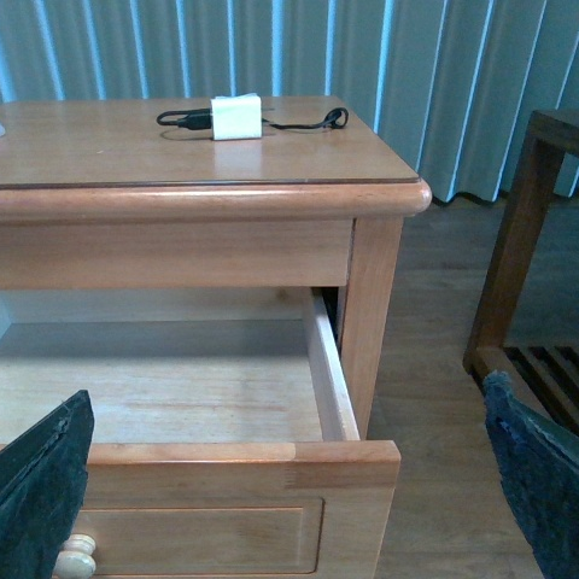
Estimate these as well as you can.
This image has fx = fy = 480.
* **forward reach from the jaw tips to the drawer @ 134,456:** 10.0 cm
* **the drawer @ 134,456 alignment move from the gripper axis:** 6.5 cm to the left and 13.1 cm down
